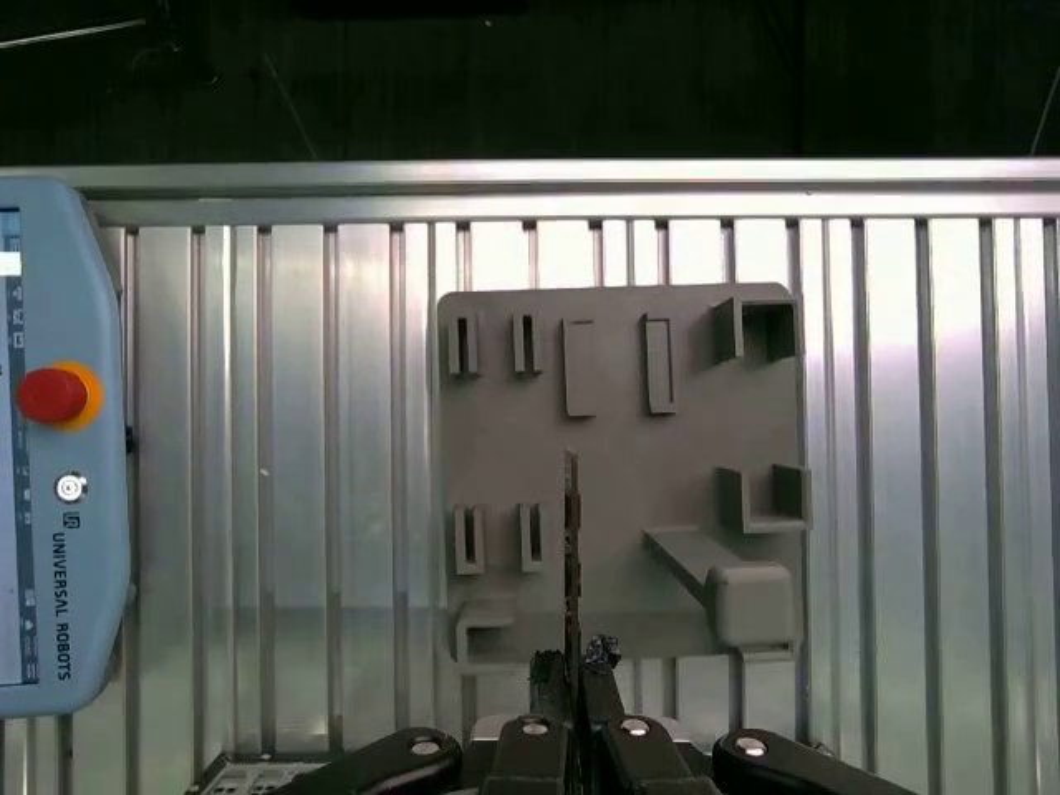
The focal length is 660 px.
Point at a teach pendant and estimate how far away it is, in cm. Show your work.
Pixel: (57, 547)
Edge pixels: (65, 186), (65, 714)
Size in pixels = 714 - 186 = 528 px
Actual size ~ 28.7 cm
Distance from the camera = focal length * actual size / size in pixels = 660 * 28.7 / 528 = 35.9 cm
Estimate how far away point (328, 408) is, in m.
0.385
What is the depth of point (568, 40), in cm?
116.7
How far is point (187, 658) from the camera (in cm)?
38.1
